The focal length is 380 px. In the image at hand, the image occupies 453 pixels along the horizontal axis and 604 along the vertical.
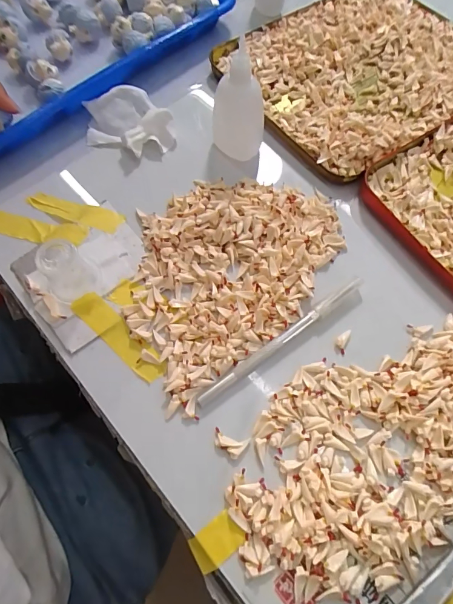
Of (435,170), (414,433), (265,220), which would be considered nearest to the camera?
(414,433)

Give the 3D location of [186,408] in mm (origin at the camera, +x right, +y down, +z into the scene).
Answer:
(-26, 69, 244)

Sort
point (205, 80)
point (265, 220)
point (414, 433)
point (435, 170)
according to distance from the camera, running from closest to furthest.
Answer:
point (414, 433) → point (265, 220) → point (435, 170) → point (205, 80)

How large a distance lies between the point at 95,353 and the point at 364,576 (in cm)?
21.0

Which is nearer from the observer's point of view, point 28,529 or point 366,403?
point 366,403

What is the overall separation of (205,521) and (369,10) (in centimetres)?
49.9

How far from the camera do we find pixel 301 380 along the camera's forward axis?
250 millimetres

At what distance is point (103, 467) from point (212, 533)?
213mm

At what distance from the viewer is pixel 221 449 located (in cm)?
23.5

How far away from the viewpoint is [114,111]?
343mm

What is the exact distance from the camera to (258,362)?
255 millimetres

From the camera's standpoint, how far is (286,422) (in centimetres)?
24.0

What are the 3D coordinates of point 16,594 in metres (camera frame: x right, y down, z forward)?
(-0.150, 0.209, 0.269)

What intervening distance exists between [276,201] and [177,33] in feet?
0.70

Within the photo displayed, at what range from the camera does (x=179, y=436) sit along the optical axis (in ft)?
0.79

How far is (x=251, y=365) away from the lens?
25.3 centimetres

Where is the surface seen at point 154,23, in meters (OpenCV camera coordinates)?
(-0.071, -0.275, 0.371)

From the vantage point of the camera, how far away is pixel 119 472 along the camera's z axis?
0.39m

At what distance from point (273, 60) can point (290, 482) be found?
1.222ft

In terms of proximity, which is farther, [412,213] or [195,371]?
[412,213]

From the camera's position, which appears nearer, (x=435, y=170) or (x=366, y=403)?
(x=366, y=403)

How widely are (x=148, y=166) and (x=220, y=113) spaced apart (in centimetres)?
8.1

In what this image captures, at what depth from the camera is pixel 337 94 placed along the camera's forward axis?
13.95 inches
